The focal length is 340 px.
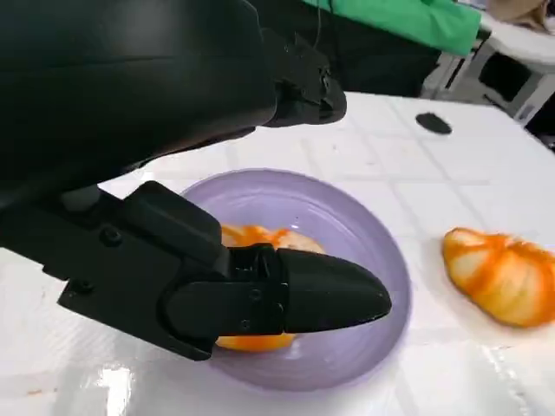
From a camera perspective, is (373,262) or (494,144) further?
(494,144)

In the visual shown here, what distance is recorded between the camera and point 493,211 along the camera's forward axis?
1.351 feet

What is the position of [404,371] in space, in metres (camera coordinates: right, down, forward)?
(0.088, 0.118, 0.245)

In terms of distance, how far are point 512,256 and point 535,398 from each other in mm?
108

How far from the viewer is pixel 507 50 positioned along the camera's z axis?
0.792 metres

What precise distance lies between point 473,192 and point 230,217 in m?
0.319

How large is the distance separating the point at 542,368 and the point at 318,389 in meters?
0.195

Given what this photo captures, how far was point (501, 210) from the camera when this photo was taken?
1.373ft

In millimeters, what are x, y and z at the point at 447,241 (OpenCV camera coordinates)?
(160, 31, 331)

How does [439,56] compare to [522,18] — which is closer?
[439,56]

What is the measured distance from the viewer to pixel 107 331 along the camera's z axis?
0.223 m

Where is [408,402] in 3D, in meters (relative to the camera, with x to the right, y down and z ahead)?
(0.086, 0.132, 0.229)

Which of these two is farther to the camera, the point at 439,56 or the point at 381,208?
the point at 439,56

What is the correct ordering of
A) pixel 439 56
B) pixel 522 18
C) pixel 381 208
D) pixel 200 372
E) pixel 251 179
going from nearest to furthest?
pixel 200 372 → pixel 251 179 → pixel 381 208 → pixel 439 56 → pixel 522 18

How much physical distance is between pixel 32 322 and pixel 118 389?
74 mm

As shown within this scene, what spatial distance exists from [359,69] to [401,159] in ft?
1.145

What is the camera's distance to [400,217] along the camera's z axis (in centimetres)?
36.9

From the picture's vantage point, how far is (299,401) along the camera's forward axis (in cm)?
21.6

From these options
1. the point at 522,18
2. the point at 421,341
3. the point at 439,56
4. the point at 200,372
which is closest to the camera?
the point at 200,372

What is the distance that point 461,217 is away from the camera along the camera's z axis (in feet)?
1.285

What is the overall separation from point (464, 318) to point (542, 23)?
1.010 m

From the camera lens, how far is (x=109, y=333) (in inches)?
8.76

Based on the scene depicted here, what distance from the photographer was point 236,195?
310 millimetres
